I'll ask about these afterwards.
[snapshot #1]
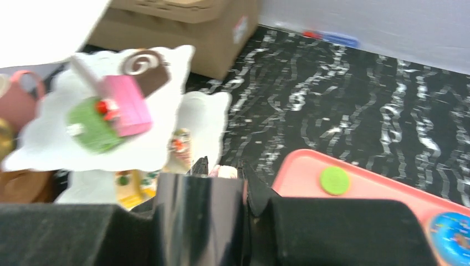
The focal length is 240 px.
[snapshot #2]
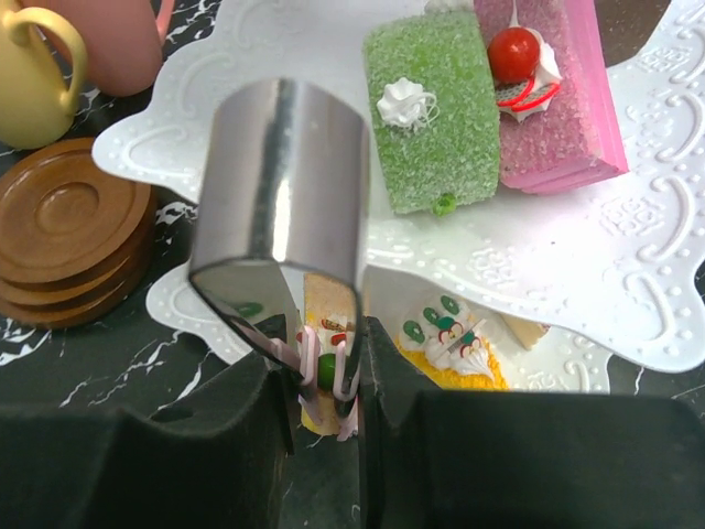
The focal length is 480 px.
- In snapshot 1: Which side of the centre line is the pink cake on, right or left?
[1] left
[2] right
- 1
